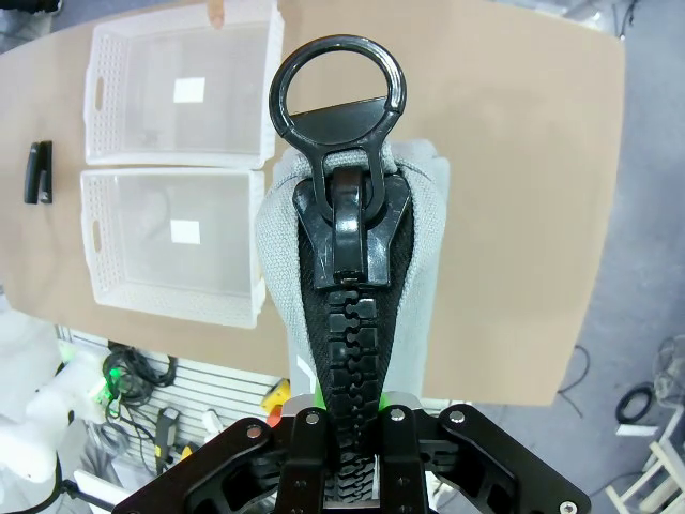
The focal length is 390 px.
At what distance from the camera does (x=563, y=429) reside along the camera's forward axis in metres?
1.601

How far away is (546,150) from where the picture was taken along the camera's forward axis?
459mm

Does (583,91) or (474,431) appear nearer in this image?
(474,431)

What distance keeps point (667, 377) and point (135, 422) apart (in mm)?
2302

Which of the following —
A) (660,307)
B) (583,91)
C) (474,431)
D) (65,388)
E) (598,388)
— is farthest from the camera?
(598,388)

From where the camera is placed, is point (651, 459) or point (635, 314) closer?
point (635, 314)

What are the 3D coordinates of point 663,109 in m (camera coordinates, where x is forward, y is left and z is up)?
(1.122, -1.313, 0.630)

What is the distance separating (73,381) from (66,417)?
96mm

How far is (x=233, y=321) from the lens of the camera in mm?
517

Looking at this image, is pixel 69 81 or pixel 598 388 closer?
pixel 69 81

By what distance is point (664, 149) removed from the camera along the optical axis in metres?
1.172

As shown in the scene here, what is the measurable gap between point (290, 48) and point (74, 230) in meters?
0.497

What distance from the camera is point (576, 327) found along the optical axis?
20.68 inches

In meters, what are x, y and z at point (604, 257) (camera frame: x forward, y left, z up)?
(1.348, -1.062, 0.021)

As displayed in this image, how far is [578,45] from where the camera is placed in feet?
1.328

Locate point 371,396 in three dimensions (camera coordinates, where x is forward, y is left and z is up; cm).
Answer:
(10.3, -0.8, -3.7)

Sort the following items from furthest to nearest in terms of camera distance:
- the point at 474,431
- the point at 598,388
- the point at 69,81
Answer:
the point at 598,388, the point at 69,81, the point at 474,431

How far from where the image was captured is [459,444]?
9.4 centimetres

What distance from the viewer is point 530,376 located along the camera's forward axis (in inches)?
22.04

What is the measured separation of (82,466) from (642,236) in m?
2.893

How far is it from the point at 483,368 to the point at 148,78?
2.239 feet

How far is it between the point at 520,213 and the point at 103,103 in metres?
0.622

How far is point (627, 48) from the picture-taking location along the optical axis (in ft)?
3.510
